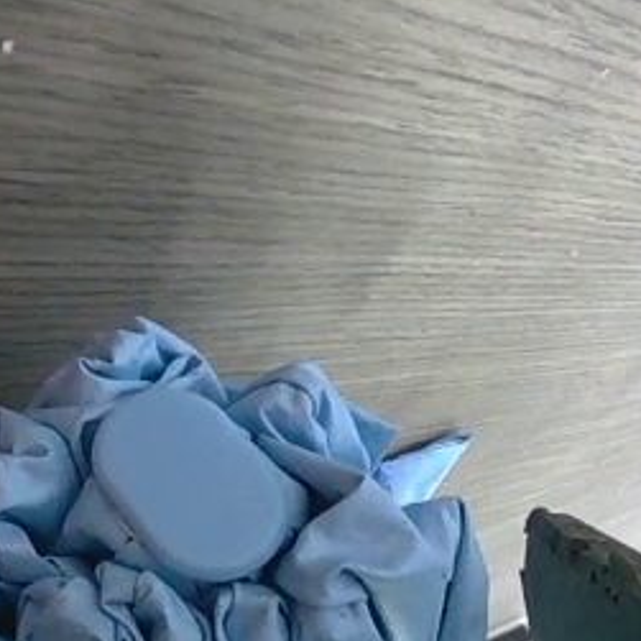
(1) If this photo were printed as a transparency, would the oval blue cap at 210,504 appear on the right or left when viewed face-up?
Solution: Left.
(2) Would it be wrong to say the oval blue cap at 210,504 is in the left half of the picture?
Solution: No.
